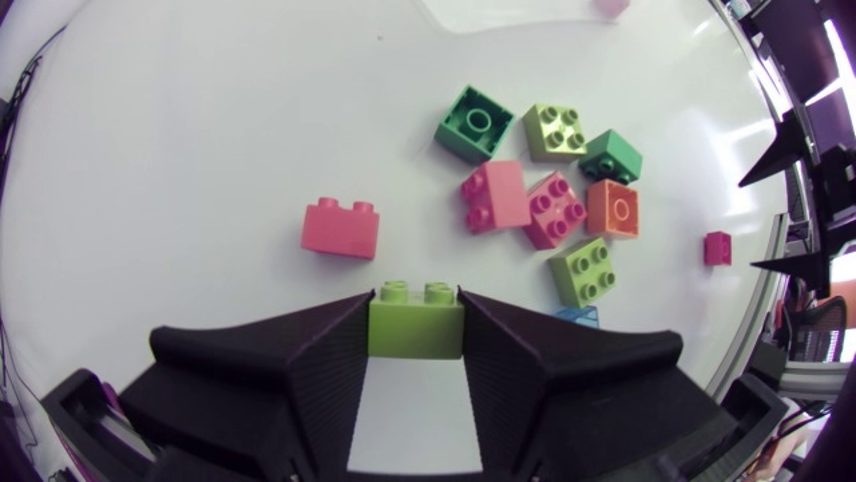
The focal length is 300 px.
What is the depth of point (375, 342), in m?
0.096
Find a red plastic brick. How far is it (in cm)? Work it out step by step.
Pixel: (340, 229)
Edges: (303, 221), (376, 231)
Size in the image = sqrt((376 - 303)^2 + (231 - 221)^2) = 74 px
Real size: about 3.1 cm
Distance = focal length * real size / size in the image = 300 * 3.1 / 74 = 12.6 cm
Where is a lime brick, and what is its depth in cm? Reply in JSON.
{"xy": [551, 121], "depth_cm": 15.7}
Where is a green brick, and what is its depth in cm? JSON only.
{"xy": [581, 267], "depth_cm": 14.7}
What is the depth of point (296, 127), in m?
0.158
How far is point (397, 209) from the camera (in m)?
0.158
